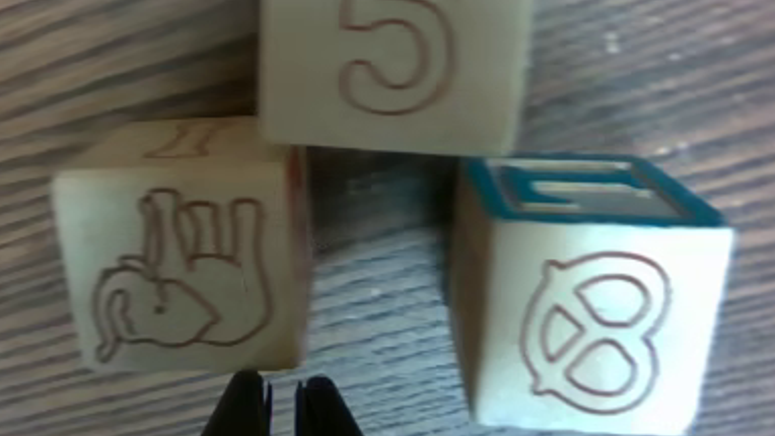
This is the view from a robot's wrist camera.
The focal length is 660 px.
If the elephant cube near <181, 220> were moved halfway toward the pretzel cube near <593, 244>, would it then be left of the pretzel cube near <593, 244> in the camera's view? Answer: Yes
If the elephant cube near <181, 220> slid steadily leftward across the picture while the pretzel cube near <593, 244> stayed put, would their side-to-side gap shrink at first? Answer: No
